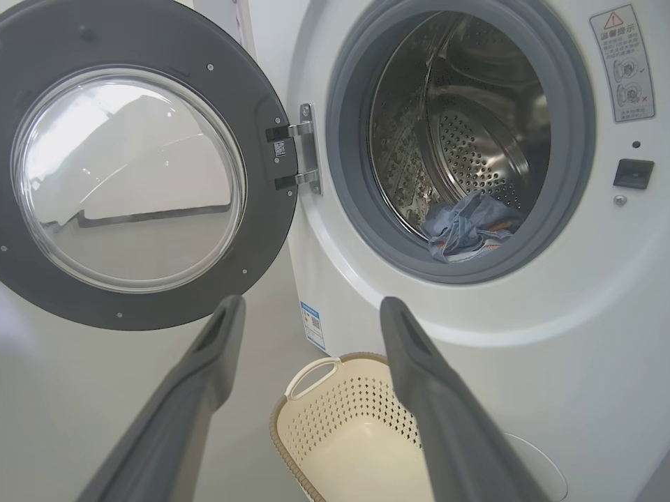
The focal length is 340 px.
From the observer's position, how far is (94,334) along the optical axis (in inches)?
37.01

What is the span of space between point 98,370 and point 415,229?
834 mm

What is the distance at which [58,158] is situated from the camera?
399 millimetres

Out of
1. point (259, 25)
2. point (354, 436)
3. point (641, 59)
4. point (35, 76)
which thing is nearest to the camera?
point (641, 59)

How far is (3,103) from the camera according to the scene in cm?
37.1

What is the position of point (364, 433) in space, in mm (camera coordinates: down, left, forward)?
(334, -54, 607)

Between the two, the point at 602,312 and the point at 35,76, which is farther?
the point at 35,76

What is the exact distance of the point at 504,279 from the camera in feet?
1.34

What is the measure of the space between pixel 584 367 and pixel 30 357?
1.24m

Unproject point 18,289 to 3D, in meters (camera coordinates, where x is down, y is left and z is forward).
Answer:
(0.053, 0.445, 0.431)

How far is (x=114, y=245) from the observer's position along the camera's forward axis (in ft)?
1.50

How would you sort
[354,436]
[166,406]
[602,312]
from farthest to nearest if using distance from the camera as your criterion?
[354,436] → [602,312] → [166,406]

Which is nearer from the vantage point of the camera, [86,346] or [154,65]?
[154,65]

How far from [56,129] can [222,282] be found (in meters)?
0.30

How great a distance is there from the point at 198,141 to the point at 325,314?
40.3cm

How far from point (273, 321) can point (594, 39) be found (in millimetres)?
850

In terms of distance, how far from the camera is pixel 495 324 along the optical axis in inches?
16.98

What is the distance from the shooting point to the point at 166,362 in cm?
80.3

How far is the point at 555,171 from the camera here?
1.082ft

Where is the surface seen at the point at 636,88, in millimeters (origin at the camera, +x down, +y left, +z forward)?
(-121, -223, 273)

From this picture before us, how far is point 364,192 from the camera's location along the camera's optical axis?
579mm

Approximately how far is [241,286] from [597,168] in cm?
48.4
